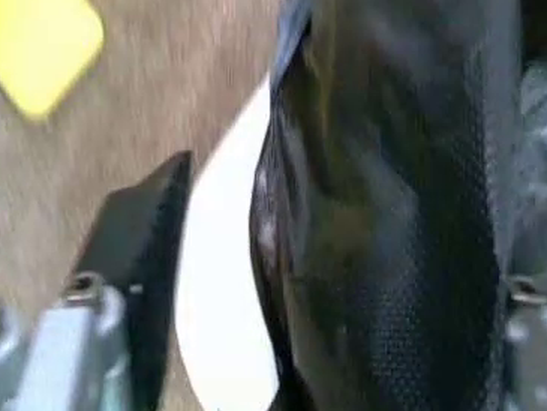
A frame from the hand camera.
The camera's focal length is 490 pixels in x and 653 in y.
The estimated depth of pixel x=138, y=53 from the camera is 14 inches.
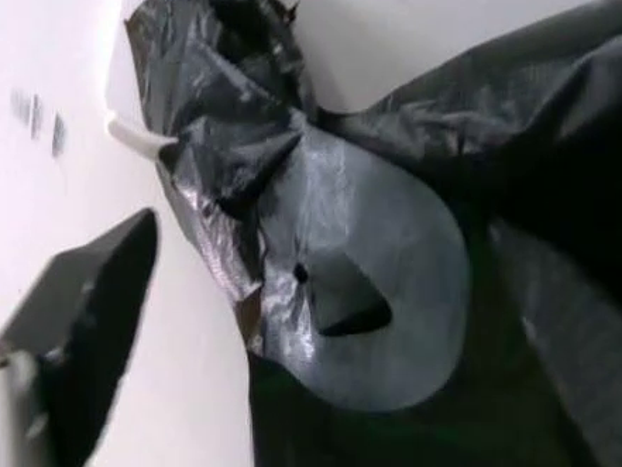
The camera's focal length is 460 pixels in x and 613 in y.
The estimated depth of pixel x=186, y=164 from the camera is 5 inches.
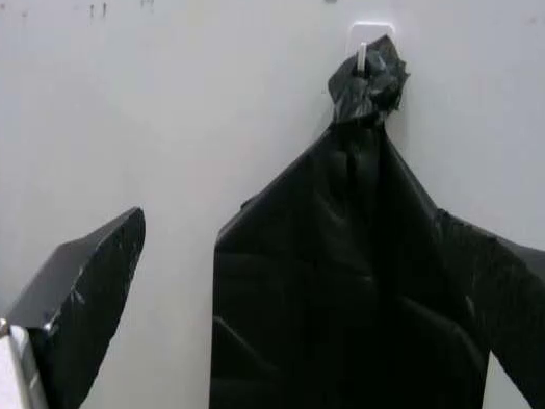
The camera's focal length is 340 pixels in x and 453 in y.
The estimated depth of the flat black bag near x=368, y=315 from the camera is 14 inches.
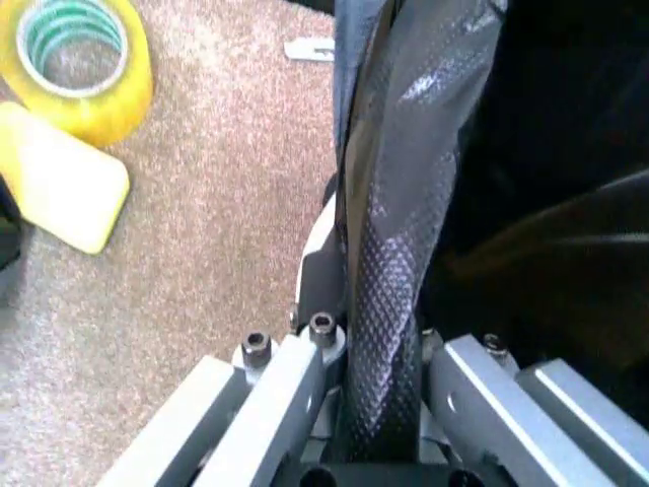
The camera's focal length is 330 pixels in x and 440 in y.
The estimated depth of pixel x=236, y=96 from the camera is 16 inches.
